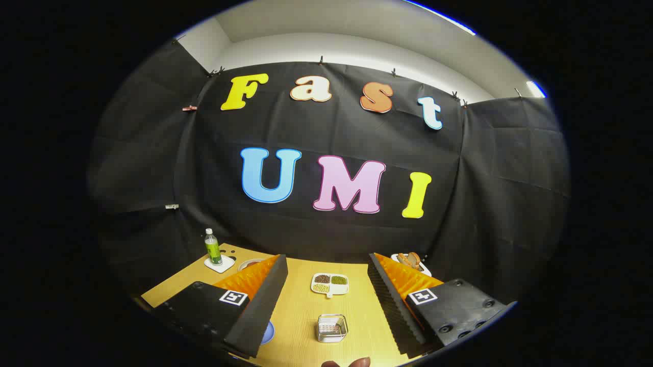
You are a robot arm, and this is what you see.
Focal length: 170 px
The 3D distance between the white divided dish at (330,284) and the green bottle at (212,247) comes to 55 cm.
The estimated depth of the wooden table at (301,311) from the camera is 42 cm.
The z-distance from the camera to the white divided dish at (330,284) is 59 cm.
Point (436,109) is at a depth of 84 cm.
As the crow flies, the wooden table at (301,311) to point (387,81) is 142 cm.
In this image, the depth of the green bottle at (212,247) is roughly 58 cm.
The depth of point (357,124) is 82 cm.
